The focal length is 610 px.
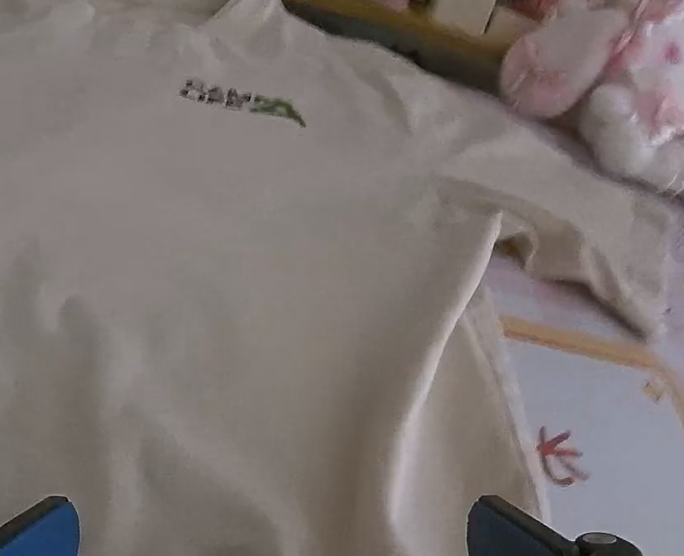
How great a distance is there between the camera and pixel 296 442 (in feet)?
0.60

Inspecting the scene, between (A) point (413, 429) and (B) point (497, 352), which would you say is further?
(B) point (497, 352)

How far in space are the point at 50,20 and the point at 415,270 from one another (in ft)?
1.05

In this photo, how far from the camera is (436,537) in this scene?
177 millimetres

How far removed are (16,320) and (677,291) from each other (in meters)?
0.38

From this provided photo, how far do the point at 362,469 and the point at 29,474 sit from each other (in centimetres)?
9.6

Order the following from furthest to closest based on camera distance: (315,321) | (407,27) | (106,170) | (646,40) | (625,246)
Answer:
1. (407,27)
2. (646,40)
3. (625,246)
4. (106,170)
5. (315,321)

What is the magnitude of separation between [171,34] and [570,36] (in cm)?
32.4

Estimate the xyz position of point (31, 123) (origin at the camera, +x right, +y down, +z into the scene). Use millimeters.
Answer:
(-155, -83, 280)

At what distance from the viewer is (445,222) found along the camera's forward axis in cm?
32.3

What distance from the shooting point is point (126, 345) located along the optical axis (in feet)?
0.63

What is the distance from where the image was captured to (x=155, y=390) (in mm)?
182

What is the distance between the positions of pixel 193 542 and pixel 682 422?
0.24 m

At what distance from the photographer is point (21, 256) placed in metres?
0.21

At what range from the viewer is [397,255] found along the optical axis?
28.4cm

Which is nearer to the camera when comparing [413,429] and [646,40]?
[413,429]

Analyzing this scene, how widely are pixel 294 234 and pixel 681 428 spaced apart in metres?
0.21

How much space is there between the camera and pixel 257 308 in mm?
227

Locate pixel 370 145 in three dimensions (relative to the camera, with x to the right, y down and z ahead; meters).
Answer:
(0.018, -0.079, 0.363)

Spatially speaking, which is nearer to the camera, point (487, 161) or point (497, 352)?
point (497, 352)

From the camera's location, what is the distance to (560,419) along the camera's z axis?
238 mm

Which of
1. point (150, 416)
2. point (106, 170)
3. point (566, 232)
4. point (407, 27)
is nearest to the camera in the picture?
point (150, 416)

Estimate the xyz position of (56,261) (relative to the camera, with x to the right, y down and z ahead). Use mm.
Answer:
(-105, -8, 213)
